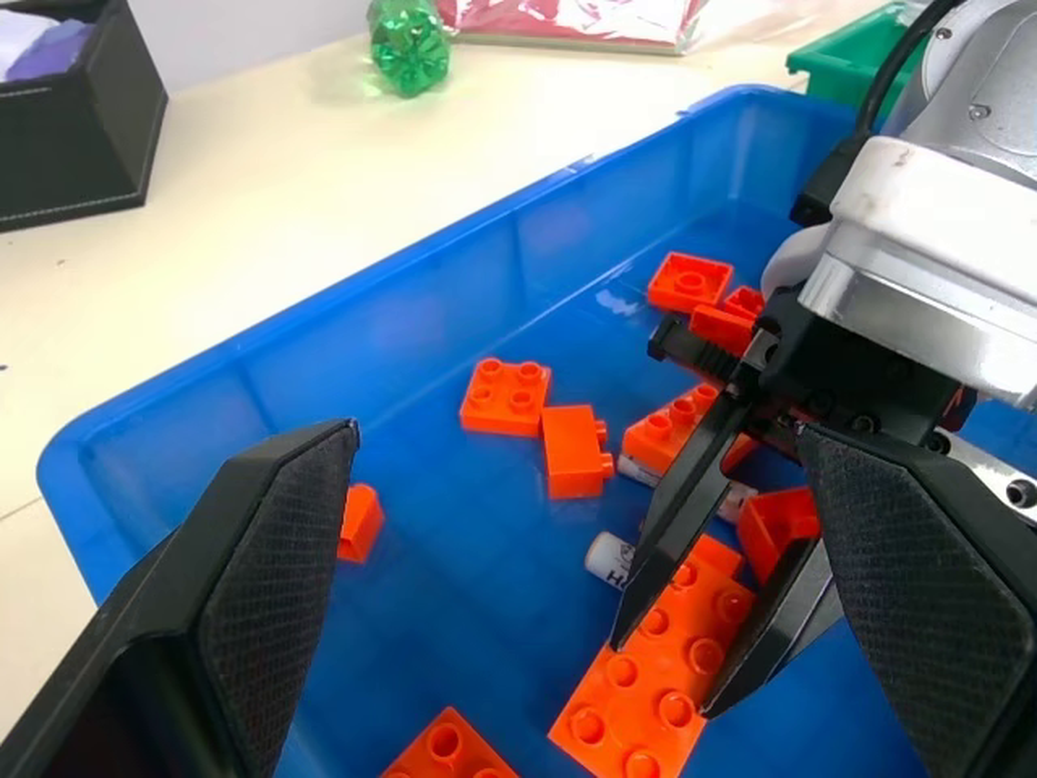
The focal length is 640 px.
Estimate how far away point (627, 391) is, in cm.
24.7
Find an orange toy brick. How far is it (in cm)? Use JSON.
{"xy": [506, 397], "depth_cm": 23.9}
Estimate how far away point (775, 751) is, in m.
0.160
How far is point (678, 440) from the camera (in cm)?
20.7
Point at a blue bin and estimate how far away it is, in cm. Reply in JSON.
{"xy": [473, 611], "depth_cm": 19.0}
